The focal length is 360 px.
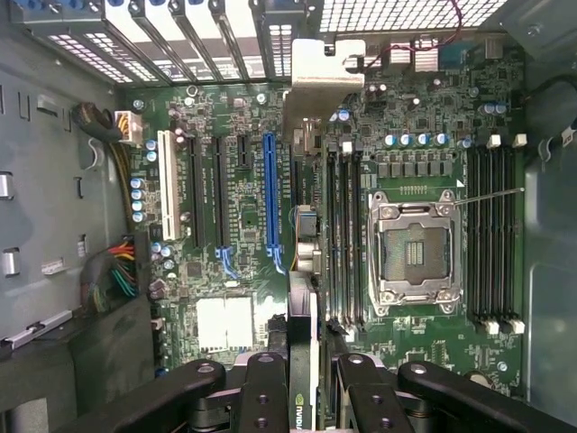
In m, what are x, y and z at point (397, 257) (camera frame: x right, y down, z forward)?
(0.089, 0.030, 0.289)

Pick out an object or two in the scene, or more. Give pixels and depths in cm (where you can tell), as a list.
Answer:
- motherboard [226,325]: 29.3 cm
- bare CPU socket [412,249]: 28.9 cm
- gpu [303,298]

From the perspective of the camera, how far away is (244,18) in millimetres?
187

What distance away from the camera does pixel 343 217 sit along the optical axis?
289mm

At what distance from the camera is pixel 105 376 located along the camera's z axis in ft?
0.688

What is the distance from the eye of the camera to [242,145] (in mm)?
286

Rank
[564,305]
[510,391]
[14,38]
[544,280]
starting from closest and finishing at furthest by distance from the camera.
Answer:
1. [14,38]
2. [564,305]
3. [544,280]
4. [510,391]

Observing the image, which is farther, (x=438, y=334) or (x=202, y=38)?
(x=438, y=334)

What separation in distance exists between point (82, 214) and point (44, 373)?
0.342 feet

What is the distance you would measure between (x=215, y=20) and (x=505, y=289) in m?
0.290

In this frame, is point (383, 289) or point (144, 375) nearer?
point (144, 375)

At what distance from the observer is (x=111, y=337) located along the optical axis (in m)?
0.219

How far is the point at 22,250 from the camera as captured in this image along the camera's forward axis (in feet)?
0.598

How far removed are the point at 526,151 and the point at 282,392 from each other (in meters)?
0.291

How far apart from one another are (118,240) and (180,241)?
0.048 m

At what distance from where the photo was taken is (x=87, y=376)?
0.633ft

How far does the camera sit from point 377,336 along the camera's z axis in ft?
0.973

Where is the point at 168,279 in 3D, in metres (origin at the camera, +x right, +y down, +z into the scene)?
(-0.100, 0.049, 0.295)
